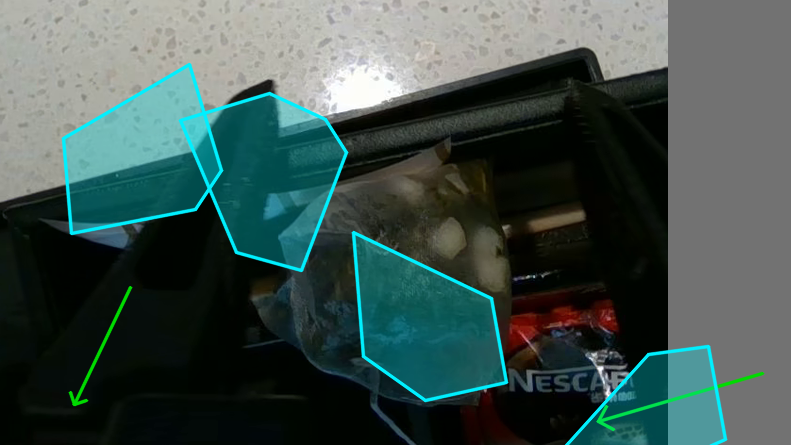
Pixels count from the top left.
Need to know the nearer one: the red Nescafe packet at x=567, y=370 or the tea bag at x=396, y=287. the tea bag
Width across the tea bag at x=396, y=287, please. 0.047 meters
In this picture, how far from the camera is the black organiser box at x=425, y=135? 0.128 meters
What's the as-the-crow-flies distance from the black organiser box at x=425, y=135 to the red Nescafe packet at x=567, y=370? 0.077 meters
